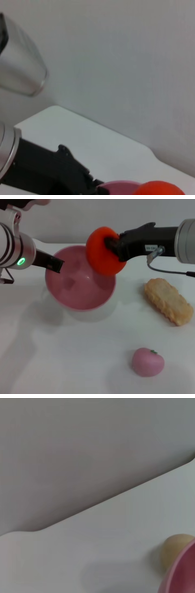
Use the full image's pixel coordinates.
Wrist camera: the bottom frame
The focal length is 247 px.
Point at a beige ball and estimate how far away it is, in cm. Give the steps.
Position in the image: (172, 549)
Edges: (160, 562), (184, 533)
Size in the image = sqrt((184 - 160)**2 + (562 - 533)**2) = 38 px
Actual size ~ 5.0 cm
Depth = focal length * actual size / size in the image = 247 * 5.0 / 38 = 32.5 cm
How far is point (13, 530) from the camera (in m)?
0.423
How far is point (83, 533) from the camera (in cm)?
40.4
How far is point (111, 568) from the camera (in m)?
0.359
